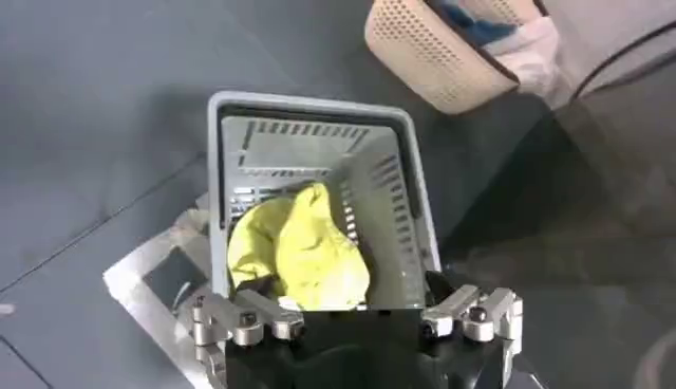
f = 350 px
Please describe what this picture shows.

The picture shows a view past a gripper into a grey plastic basket containing a bright yellow fabric item, with a second, perforated basket of fabric items nearby on a grey floor.

If I'm looking through this camera, how far away is the spot at pixel 335,253 (meters)? No need to be exact. Just the number.

0.53

what is the distance from camera to the spot at pixel 464,81 minus the distance to the spot at pixel 77,38
(in meters) No need to be exact. Just the number.

0.16

Does the yellow cloth located at 300,248 lie farther from the camera than the spot at pixel 100,24? Write 1 for yes and 0 for no.

0

Is it the spot at pixel 463,104 or the spot at pixel 82,87 that's closer to the camera?

spot at pixel 82,87

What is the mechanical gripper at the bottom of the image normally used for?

It is normally used for grasping and moving objects.

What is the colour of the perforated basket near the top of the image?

Cream or beige

